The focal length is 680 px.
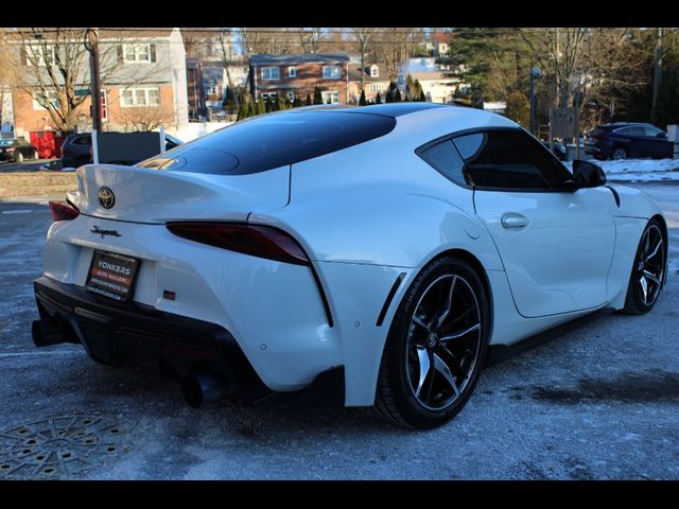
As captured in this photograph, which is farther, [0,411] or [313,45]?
[313,45]

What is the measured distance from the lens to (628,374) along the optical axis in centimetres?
384

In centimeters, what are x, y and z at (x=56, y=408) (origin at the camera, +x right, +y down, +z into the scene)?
(-139, 76, 337)

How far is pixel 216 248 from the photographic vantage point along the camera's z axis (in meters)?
2.65

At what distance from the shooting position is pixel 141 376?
379cm

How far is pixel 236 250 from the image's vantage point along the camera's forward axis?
262 centimetres

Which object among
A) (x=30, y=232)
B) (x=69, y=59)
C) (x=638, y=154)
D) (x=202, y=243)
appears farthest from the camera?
(x=69, y=59)

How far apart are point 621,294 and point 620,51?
30.5 metres

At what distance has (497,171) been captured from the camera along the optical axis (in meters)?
3.69

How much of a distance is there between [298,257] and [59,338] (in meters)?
1.45

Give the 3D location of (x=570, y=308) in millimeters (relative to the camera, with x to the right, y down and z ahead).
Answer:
(1350, 313, 4000)

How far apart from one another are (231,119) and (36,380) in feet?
159

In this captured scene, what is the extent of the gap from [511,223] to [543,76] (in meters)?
32.8

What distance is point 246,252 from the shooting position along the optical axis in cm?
261

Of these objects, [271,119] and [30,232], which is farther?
[30,232]

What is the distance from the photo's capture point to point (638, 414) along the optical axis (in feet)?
10.8

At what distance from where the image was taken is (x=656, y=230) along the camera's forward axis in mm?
5141

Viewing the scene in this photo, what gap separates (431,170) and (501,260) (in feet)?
1.90

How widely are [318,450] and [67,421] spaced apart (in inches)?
48.1

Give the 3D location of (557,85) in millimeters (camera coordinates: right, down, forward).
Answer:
(9922, -7701, 31125)

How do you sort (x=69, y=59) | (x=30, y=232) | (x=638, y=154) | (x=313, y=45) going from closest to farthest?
(x=30, y=232), (x=638, y=154), (x=69, y=59), (x=313, y=45)

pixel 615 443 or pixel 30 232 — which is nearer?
pixel 615 443

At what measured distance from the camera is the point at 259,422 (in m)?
3.19
